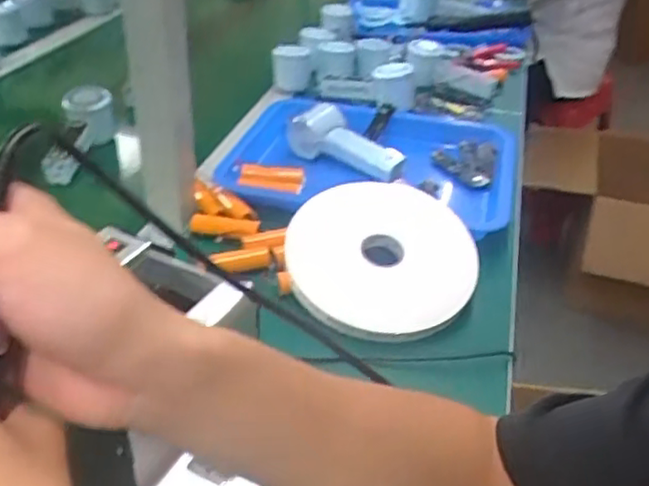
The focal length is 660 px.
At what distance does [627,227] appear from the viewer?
1.518 metres

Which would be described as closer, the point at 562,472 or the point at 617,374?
the point at 562,472

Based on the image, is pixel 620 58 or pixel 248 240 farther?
pixel 620 58

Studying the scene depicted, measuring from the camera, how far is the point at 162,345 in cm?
26.0

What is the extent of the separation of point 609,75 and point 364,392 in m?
1.835

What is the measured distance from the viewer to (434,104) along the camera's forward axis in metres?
1.003

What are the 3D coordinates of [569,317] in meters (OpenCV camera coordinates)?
(0.610, 0.185, 1.649)

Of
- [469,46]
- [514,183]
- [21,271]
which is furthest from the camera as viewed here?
[469,46]

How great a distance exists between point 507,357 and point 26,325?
43.0 cm

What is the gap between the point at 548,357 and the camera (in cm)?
160.3

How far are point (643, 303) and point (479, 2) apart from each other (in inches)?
31.31

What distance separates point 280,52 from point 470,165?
33.7cm

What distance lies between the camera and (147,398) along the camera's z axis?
0.268 meters

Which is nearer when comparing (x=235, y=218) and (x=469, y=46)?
(x=235, y=218)

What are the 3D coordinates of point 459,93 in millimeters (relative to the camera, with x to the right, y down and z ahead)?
(213, -237, 1048)

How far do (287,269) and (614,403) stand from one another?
1.128ft

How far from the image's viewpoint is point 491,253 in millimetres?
661

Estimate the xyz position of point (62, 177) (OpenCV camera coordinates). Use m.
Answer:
(-0.310, -0.078, 0.786)

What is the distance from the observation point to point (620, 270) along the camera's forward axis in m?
1.555

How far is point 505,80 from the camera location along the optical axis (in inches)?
42.75

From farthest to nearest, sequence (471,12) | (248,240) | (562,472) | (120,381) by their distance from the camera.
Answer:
1. (471,12)
2. (248,240)
3. (562,472)
4. (120,381)

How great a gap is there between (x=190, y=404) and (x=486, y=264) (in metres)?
0.431

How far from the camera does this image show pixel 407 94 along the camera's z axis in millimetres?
984
